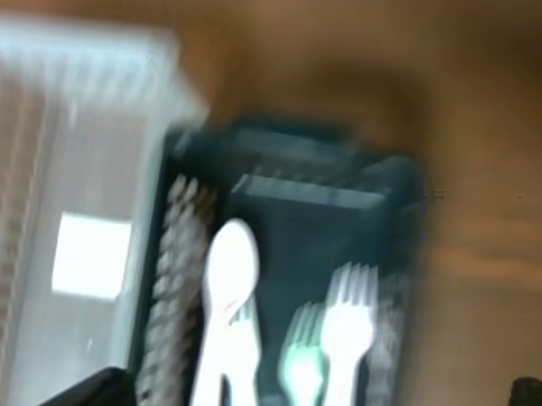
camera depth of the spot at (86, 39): 9.9 inches.
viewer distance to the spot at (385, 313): 11.7 inches.
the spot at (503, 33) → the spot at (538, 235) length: 4.9 inches.
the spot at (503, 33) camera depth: 11.8 inches.
